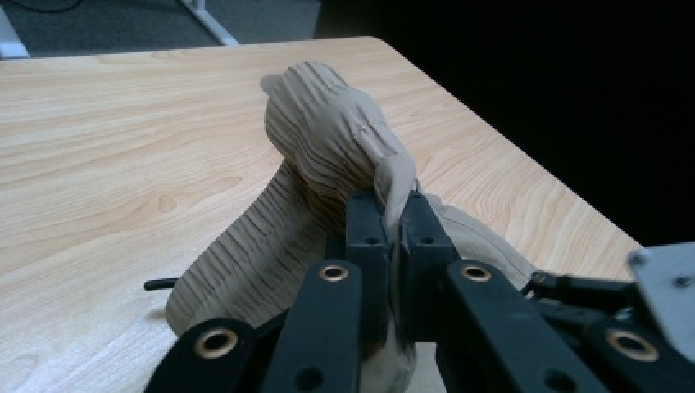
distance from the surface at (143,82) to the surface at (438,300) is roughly 333 mm
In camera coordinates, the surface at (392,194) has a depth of 99 mm.
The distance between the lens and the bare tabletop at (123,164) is 251 mm.
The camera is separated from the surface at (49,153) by 237 mm.
